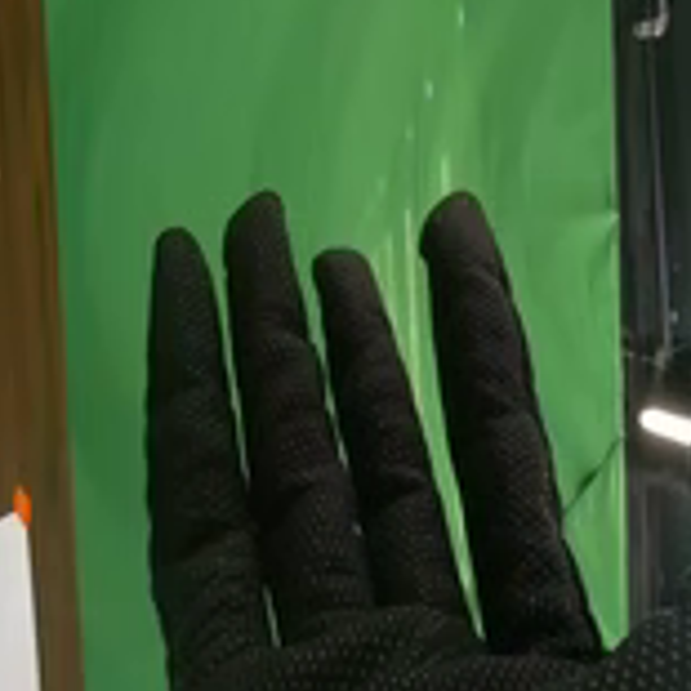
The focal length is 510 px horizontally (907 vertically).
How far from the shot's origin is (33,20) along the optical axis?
0.456 meters

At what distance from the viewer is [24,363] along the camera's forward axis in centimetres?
41.1

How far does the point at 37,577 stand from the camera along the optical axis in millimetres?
407

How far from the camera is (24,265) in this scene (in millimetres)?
420

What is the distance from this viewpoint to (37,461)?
41.8 cm

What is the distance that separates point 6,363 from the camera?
388 mm

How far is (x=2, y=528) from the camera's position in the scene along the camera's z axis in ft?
1.209

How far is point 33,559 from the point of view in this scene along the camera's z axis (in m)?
0.404

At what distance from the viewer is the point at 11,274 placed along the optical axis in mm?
400
